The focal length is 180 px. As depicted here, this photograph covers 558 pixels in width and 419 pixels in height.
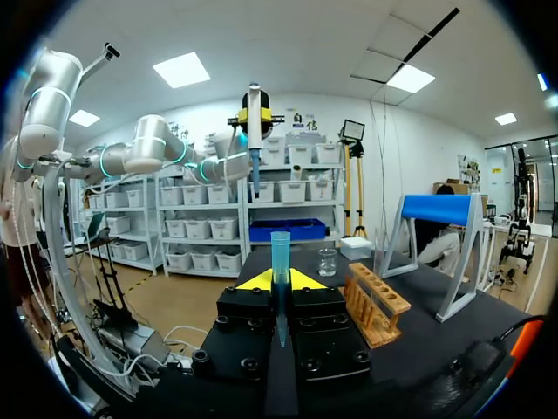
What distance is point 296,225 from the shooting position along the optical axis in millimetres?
2399

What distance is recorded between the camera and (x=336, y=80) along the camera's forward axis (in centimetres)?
208.9

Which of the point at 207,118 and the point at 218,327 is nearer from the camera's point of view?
the point at 218,327

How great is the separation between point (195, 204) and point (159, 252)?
1074 millimetres

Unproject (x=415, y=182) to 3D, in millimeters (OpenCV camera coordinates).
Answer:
(2313, -382, 2586)

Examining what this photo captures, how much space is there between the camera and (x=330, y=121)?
252.2cm

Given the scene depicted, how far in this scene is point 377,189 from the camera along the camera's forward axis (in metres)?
2.555

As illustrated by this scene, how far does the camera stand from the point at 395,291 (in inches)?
15.87

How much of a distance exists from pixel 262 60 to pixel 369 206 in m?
2.475

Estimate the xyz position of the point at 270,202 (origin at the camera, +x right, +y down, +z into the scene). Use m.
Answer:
(-0.135, -0.022, 2.078)

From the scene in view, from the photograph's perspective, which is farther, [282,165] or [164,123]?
[282,165]

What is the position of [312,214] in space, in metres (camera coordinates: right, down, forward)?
(0.421, 0.145, 2.572)

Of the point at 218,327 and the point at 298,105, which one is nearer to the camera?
the point at 218,327

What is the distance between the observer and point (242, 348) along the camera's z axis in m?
0.058

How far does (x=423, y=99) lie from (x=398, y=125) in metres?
0.746

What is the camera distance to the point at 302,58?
65.49 inches

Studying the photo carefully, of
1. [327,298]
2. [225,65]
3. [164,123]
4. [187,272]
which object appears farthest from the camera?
[187,272]

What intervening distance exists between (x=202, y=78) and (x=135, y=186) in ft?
6.755

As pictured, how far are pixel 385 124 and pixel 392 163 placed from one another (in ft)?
2.253

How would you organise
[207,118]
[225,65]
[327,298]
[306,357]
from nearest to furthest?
[306,357]
[327,298]
[225,65]
[207,118]

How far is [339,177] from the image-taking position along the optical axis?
7.829 ft

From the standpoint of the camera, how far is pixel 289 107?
8.218ft

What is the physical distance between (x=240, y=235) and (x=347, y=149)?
1536 millimetres
